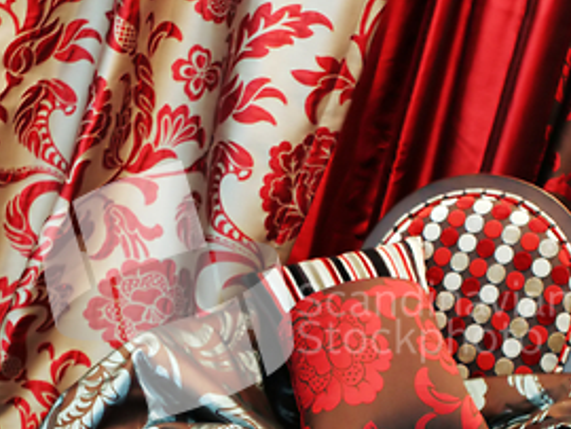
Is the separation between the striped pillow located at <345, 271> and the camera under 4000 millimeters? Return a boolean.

True

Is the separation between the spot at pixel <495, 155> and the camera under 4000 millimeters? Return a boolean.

True

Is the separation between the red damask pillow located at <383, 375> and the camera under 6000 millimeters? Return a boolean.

True

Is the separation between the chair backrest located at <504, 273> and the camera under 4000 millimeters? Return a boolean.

True

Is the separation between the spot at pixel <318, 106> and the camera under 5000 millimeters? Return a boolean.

True

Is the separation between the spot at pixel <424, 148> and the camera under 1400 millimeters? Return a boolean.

False

